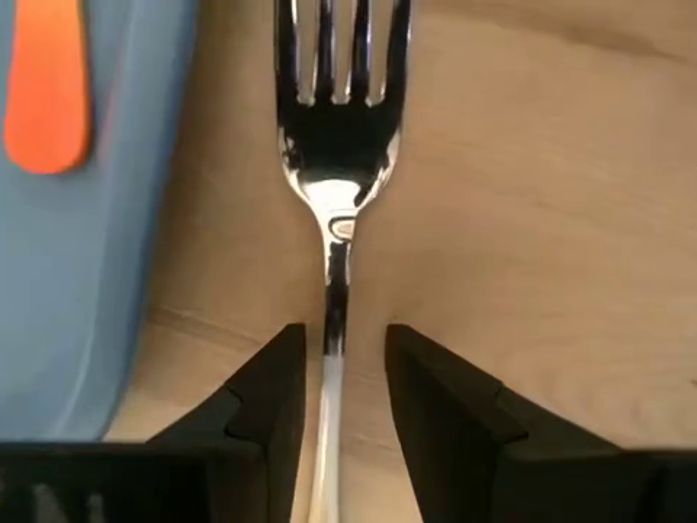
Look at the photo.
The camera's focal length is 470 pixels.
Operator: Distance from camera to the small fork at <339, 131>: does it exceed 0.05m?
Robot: Yes
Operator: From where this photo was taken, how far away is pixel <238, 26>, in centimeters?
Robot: Close to 9.2cm.
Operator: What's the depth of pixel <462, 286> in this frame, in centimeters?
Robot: 10.1cm.
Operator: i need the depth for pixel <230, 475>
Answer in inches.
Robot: 1.5in, roughly.
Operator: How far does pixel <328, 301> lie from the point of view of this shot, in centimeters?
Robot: 10.2cm or so.
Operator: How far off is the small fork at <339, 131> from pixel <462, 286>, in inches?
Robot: It's about 1.6in.
